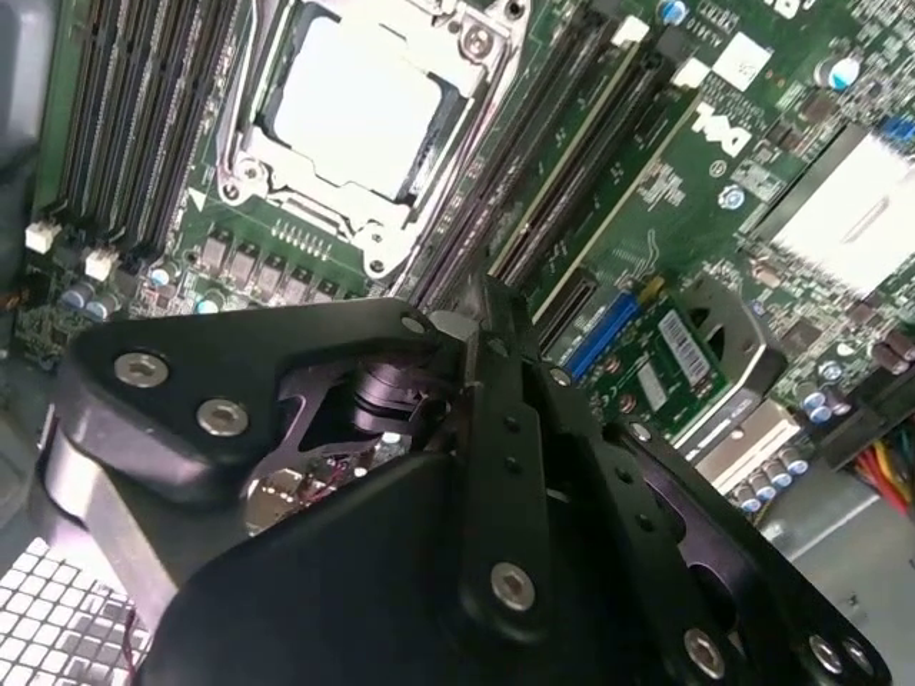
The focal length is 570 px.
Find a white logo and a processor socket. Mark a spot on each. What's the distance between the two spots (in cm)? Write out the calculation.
White logo: at (712, 125), depth ≈ 17.8 cm
Processor socket: at (373, 96), depth ≈ 17.1 cm
Offset in the image plane ≈ 10.6 cm
Depth offset = 17.8 − 17.1 = 0.7 cm
Distance = √(offset in the image plane² + depth offset²) = √(10.6² + 0.7²) = 10.6 cm
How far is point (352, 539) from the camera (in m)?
0.069
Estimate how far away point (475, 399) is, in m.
0.101
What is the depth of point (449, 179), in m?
0.188
